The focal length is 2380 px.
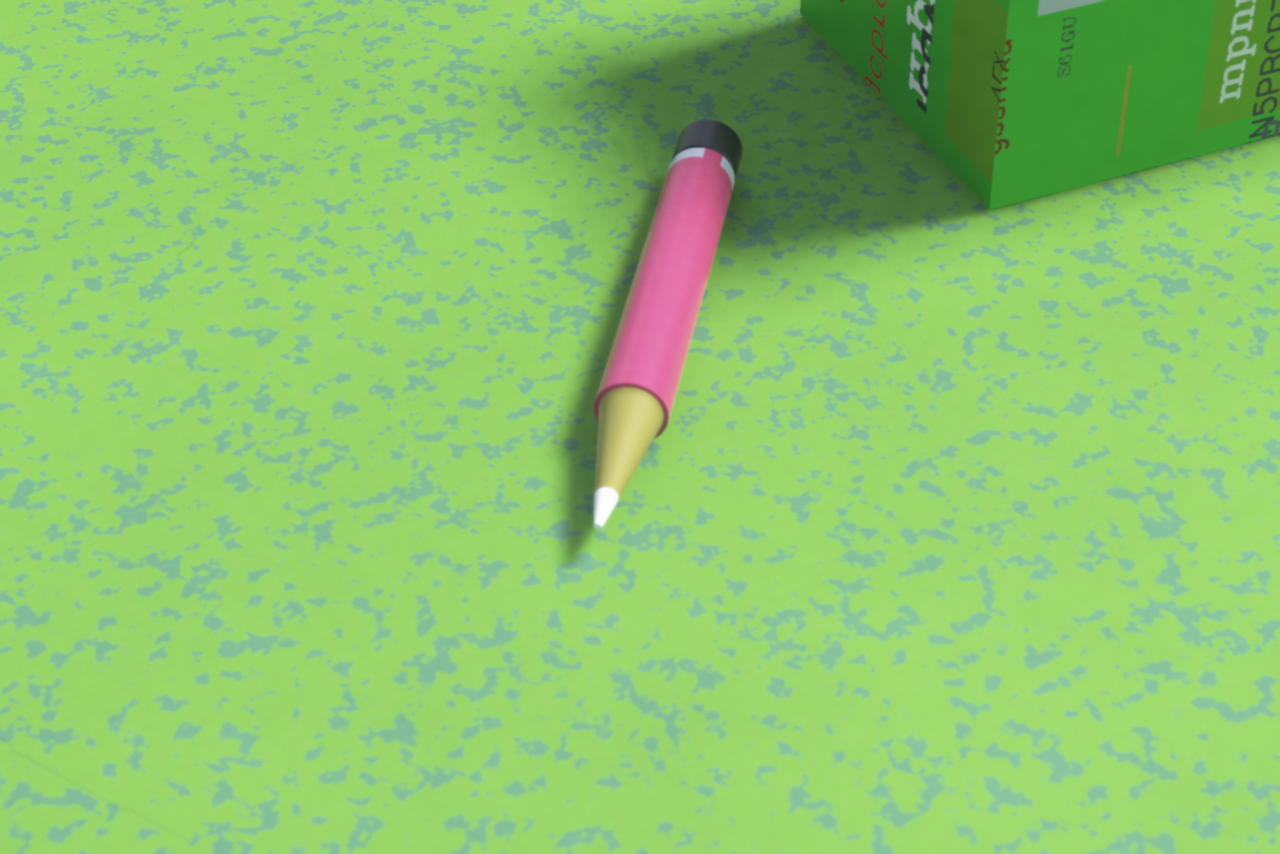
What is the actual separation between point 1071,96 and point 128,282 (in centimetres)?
15.9

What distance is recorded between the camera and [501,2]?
1.515ft

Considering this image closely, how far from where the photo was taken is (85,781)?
1.003 feet

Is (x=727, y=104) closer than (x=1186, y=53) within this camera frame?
No

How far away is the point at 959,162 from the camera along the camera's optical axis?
0.41 metres

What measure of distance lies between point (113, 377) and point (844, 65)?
5.96 inches

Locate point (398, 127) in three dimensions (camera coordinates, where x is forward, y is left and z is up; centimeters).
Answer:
(42.7, 4.3, 5.4)

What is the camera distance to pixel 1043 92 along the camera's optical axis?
0.39 metres

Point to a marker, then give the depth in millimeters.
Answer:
[662, 306], 365 millimeters

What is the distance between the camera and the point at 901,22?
41.5 cm

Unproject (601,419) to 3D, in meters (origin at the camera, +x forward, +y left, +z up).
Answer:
(0.349, 0.006, 0.001)

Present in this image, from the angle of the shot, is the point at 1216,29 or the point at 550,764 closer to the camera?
the point at 550,764

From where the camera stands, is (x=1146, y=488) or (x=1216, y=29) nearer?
(x=1146, y=488)

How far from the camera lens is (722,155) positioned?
0.40 metres

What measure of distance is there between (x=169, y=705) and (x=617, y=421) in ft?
0.25

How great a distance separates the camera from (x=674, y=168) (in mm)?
397

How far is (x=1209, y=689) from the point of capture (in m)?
0.32

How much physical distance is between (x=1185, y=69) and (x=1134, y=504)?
0.09 metres
